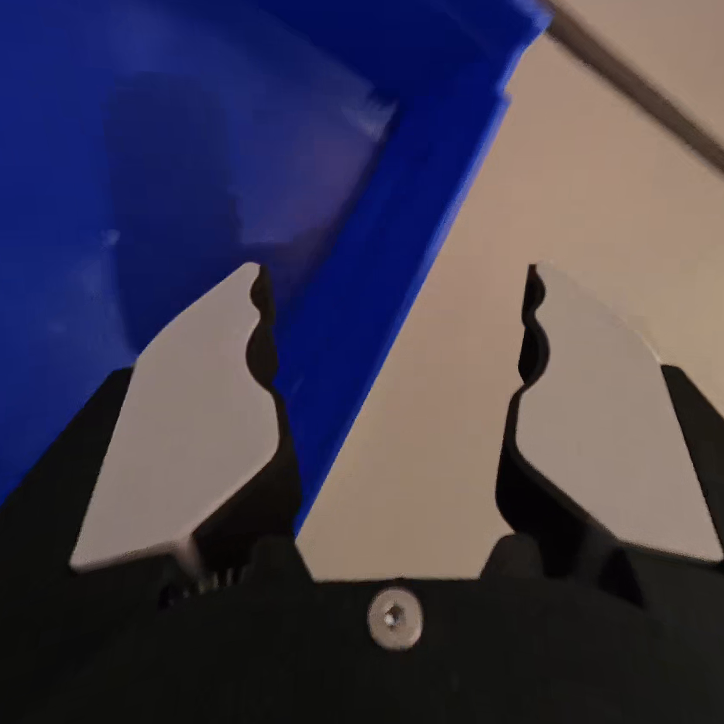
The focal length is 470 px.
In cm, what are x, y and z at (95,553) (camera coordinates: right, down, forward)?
(-3.3, 2.3, 6.8)

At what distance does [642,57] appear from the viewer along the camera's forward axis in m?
0.267

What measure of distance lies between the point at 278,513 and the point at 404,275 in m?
0.099

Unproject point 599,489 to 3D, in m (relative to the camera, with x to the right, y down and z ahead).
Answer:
(0.035, 0.018, 0.069)

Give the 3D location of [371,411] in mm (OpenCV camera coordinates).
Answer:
(7, 24, 265)

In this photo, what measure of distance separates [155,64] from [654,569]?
0.833ft

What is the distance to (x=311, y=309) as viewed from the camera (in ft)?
0.753

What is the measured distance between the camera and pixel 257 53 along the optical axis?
0.703 ft

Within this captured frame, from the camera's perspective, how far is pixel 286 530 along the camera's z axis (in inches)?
3.38

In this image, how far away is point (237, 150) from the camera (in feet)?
0.727

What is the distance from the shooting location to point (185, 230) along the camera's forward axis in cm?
22.4

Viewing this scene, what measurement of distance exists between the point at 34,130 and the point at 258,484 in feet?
0.699

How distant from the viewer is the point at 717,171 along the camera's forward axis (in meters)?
0.298

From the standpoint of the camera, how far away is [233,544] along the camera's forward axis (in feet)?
0.244

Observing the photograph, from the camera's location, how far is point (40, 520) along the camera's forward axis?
7.2 cm
